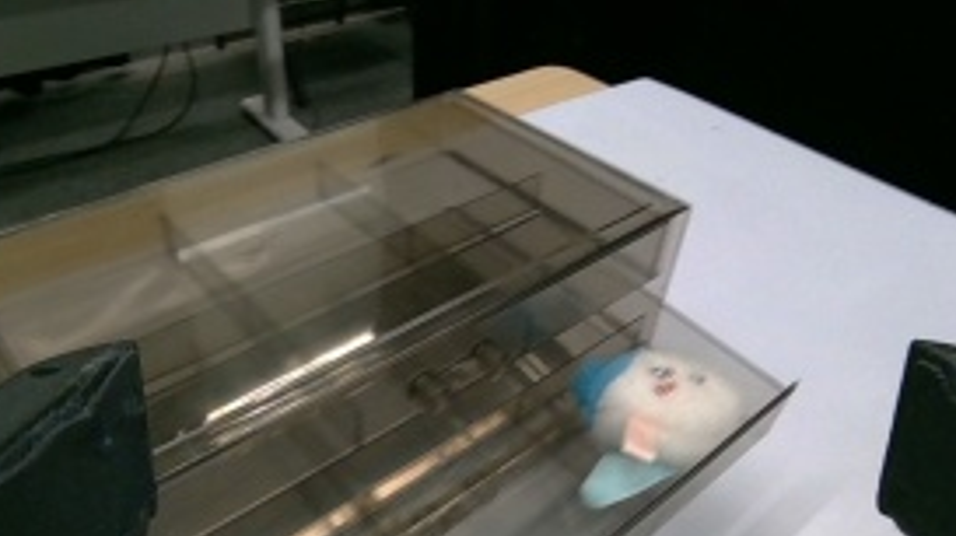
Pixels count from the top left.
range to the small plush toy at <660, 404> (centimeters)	25.1
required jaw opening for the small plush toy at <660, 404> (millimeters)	51
